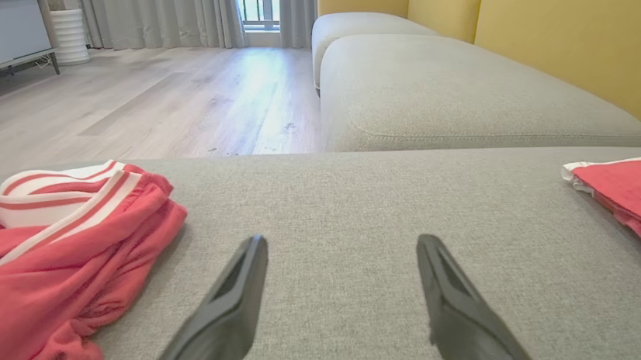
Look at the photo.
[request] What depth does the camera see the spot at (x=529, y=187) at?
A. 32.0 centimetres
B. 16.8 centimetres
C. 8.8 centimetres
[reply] A
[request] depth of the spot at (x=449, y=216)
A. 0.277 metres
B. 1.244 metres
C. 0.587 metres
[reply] A
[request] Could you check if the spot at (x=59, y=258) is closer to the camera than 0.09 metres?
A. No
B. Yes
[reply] A
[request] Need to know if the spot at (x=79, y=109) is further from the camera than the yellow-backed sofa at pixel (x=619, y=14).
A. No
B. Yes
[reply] B
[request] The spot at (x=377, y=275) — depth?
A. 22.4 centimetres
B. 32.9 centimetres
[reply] A
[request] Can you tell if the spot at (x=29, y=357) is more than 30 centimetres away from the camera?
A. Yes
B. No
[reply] B
